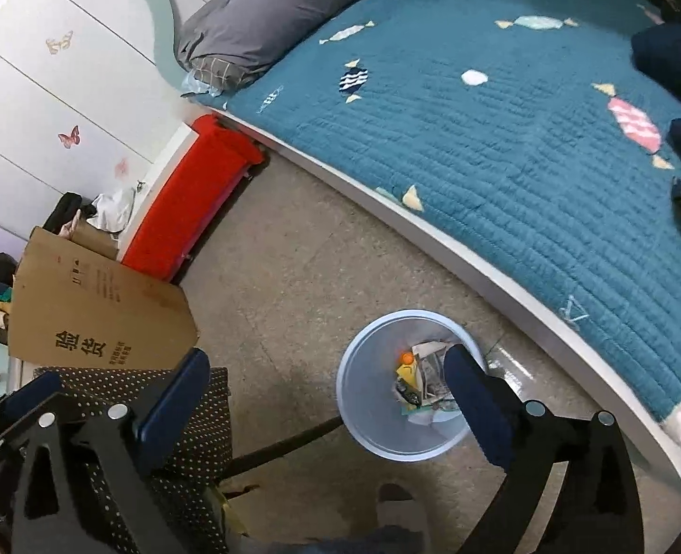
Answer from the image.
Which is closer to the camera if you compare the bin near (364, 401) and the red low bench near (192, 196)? The bin is nearer the lens.
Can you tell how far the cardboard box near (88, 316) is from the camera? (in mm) The depth is 758 millimetres.
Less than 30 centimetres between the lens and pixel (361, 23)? No
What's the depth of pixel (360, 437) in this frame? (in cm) Roughly 43.0 centimetres.
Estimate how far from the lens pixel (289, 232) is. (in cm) 105.2 centimetres, roughly.
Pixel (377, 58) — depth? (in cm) That's 47.0 centimetres.
